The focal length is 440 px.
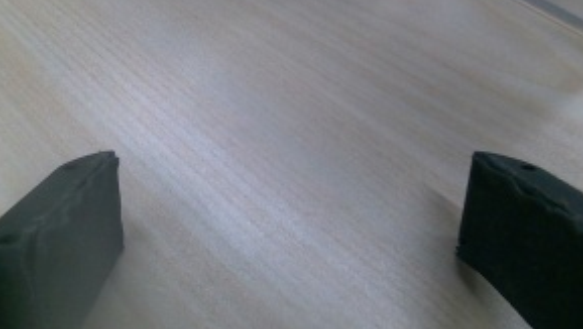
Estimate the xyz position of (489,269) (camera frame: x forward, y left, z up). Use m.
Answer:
(0.093, -0.040, -0.021)

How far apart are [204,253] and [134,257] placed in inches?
0.64

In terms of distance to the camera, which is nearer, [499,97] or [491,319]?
[491,319]

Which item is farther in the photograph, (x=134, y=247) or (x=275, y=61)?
(x=275, y=61)

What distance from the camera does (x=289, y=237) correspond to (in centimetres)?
10.4

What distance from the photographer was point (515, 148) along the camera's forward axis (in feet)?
0.393

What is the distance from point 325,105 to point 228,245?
0.047m

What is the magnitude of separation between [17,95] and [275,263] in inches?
3.39

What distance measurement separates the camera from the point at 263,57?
5.05 inches

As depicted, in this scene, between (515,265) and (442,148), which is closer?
(515,265)

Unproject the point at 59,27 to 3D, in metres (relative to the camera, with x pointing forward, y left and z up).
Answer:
(0.129, 0.072, 0.043)

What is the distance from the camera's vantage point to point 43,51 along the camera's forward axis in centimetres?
12.4

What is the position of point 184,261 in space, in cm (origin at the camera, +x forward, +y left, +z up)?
(10.0, 2.5, -2.2)

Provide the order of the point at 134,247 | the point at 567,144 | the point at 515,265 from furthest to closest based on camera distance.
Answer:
the point at 567,144 > the point at 134,247 > the point at 515,265

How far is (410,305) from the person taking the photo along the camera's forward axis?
100 millimetres

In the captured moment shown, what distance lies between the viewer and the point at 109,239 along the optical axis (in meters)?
0.086

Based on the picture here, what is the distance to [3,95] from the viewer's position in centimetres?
11.6

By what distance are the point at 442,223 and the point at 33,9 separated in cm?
13.7

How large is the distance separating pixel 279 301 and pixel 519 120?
8.1cm

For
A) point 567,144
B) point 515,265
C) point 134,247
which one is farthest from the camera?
point 567,144

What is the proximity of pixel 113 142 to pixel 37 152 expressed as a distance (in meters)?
0.020

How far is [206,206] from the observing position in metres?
0.106

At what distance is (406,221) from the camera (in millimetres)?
109
